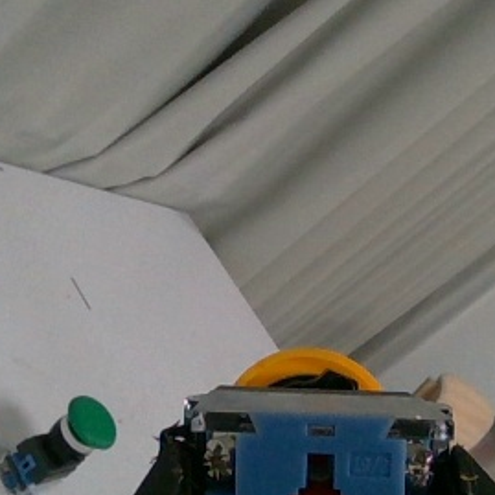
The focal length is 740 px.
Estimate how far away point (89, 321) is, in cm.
68.5
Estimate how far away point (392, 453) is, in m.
0.088
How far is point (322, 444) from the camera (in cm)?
8.9
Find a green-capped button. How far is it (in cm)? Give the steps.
Pixel: (89, 422)
Edges: (92, 398), (92, 448)
Apparent size = 448 − 398 = 50 px
Real size ≈ 3.2 cm
Depth = focal length × real size / apparent size = 740 × 3.2 / 50 = 47.4 cm
